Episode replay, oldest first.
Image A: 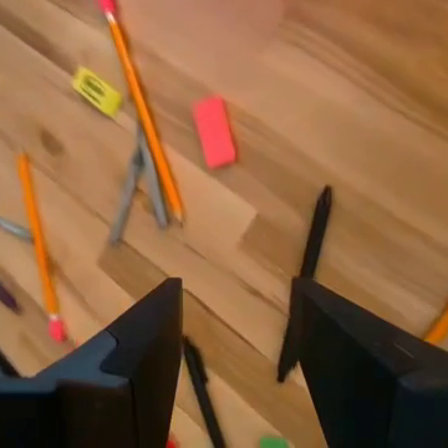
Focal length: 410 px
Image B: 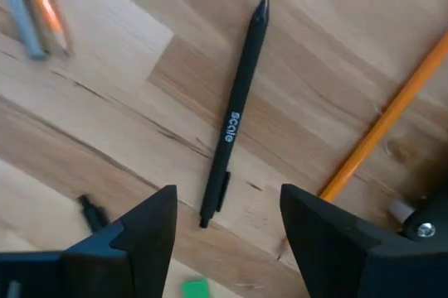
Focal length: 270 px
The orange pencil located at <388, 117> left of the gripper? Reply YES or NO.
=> NO
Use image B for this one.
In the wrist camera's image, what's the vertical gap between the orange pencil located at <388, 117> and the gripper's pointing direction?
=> Up 2 cm
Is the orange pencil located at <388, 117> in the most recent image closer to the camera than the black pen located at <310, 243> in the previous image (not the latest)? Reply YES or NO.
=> YES
